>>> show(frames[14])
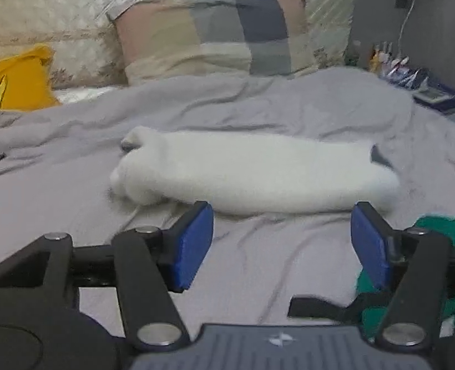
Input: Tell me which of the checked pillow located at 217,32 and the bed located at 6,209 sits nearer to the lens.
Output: the bed
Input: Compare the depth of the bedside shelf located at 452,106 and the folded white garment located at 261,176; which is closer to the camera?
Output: the folded white garment
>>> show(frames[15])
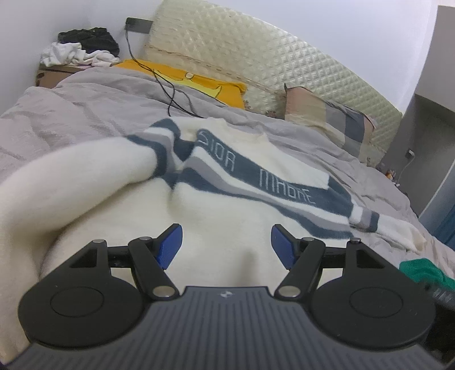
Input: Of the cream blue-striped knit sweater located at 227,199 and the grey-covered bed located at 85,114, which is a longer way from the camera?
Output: the grey-covered bed
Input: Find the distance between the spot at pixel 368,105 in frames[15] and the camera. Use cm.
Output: 109.0 cm
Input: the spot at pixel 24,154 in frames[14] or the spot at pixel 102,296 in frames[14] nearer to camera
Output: the spot at pixel 102,296 in frames[14]
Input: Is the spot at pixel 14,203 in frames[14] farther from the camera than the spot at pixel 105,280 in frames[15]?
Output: yes
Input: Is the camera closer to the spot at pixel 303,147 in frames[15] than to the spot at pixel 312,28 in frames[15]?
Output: yes
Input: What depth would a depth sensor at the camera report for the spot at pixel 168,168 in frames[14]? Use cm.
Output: 62.6 cm
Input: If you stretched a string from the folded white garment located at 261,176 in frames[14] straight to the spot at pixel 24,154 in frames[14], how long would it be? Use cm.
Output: 48.4 cm
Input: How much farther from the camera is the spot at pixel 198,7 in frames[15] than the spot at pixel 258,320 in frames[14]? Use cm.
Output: 36.2 cm
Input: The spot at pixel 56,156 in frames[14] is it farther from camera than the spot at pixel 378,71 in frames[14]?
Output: no
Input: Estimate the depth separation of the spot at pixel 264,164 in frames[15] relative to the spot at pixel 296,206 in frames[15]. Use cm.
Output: 10.1 cm
